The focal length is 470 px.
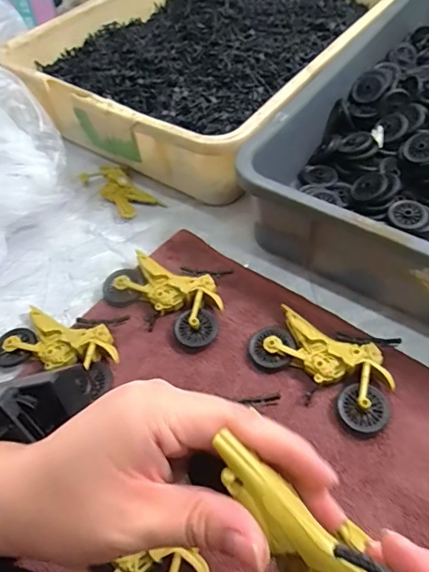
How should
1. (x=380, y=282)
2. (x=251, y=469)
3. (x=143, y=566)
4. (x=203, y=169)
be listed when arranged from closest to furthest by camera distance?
(x=251, y=469) → (x=143, y=566) → (x=380, y=282) → (x=203, y=169)

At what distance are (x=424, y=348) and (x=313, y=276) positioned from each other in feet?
0.379

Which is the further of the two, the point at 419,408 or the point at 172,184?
the point at 172,184

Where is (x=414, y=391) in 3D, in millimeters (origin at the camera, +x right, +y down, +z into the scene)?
(157, 82, 368)

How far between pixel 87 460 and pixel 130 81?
0.534 m

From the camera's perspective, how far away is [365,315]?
1.379ft

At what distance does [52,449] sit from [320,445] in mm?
217

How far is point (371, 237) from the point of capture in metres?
0.367

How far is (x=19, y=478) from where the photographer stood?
0.625ft

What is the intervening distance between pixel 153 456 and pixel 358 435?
22.0cm

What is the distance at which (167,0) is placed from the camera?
727 mm

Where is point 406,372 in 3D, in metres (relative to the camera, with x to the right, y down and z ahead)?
(0.154, 0.070, 0.377)

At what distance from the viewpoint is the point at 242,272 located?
0.454 m

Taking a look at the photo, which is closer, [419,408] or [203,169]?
[419,408]

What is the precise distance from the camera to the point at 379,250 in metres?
0.379

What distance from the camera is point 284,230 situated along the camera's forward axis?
17.12 inches

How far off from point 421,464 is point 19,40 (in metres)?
0.645

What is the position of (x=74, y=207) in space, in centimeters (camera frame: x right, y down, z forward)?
(-15.9, -9.0, 52.5)

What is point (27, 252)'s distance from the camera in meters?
0.488

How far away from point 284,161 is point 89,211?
0.731ft

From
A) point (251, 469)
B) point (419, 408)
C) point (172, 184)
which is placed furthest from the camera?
point (172, 184)

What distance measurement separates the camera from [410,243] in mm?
345

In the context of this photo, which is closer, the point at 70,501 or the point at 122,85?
the point at 70,501
